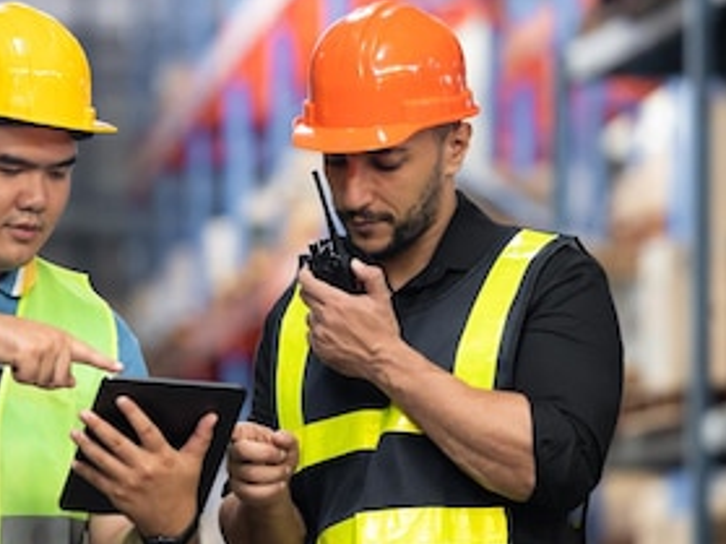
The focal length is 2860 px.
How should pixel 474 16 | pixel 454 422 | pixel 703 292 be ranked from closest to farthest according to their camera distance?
pixel 454 422, pixel 703 292, pixel 474 16

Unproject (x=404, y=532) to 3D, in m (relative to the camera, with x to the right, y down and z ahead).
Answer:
(0.06, 0.37, 4.11)

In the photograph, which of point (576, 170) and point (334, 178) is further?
point (576, 170)

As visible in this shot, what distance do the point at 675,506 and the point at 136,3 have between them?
15.2 m

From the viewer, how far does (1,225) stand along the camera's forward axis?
4.10 m

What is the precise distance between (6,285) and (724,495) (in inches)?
330

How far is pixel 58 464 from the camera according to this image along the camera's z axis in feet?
13.6

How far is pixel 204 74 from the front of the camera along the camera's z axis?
20790 mm

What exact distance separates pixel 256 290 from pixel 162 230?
731 cm

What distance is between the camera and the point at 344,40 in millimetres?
4471

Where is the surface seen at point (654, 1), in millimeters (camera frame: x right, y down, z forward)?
(1097, -1020, 10891)

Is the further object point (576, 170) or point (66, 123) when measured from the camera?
point (576, 170)

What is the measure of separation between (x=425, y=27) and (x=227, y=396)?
753mm

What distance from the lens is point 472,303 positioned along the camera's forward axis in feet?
13.8

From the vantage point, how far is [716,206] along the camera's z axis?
10.0 metres

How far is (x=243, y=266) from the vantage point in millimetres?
17866

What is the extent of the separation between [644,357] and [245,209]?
7.01 meters

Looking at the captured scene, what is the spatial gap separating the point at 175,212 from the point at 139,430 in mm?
20336

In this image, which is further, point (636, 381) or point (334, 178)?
point (636, 381)

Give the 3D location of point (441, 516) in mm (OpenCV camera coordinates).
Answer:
(112, 352, 4116)

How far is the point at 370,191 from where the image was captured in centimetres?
423

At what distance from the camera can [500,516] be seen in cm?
411

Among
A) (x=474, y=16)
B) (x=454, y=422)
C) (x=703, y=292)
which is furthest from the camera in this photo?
(x=474, y=16)
